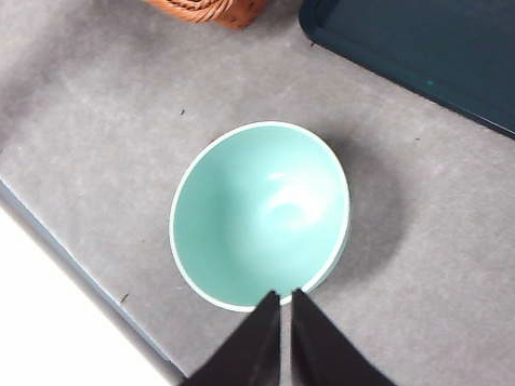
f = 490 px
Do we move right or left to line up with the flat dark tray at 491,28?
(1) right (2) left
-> 1
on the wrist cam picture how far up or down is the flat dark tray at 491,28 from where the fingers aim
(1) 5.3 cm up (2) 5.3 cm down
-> 1
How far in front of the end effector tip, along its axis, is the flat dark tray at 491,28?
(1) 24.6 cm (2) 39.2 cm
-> 1
